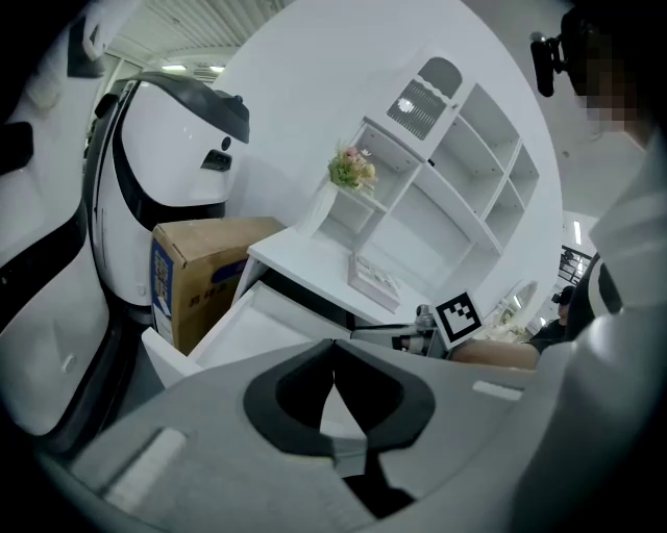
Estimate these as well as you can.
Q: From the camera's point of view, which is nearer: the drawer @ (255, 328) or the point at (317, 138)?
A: The drawer @ (255, 328).
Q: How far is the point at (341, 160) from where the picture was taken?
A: 45.2 cm.
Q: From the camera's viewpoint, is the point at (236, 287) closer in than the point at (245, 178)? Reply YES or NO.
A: YES.
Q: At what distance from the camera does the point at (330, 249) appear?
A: 62.1 cm.
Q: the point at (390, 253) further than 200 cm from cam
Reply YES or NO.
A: NO.
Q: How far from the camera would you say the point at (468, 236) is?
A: 86.2 cm.
